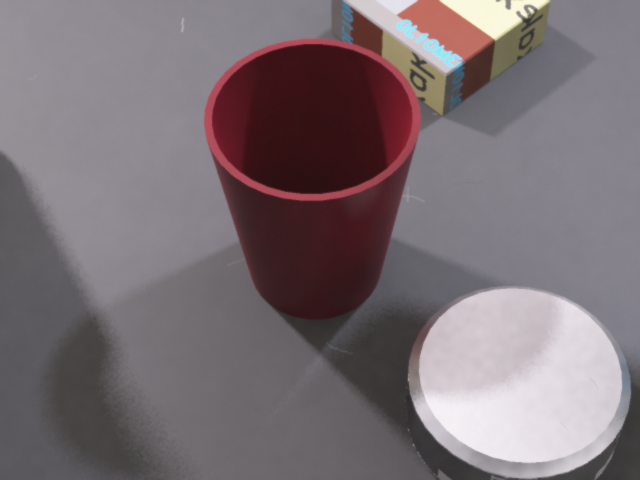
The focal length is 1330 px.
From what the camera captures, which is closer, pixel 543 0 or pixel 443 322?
pixel 443 322

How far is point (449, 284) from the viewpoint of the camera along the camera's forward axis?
574 millimetres

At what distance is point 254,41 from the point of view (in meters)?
0.66

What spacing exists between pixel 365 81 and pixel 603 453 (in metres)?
0.17

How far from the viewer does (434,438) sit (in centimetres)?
49.6

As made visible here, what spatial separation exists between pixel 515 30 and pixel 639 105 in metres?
0.07

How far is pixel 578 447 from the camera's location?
0.49 m

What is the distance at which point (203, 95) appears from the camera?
0.64 metres

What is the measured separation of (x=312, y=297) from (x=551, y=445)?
117mm

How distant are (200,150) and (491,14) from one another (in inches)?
6.00

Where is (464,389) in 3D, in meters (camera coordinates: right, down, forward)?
(0.055, 0.056, 0.503)

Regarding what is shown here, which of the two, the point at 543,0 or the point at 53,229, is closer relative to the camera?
the point at 53,229

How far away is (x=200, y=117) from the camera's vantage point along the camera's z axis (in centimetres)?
63.3

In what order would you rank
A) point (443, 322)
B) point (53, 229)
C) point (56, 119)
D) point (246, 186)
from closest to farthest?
point (246, 186)
point (443, 322)
point (53, 229)
point (56, 119)

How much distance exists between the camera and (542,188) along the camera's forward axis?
0.60 metres

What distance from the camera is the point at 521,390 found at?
1.647 feet

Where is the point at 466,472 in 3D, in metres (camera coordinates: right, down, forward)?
(0.054, 0.086, 0.495)
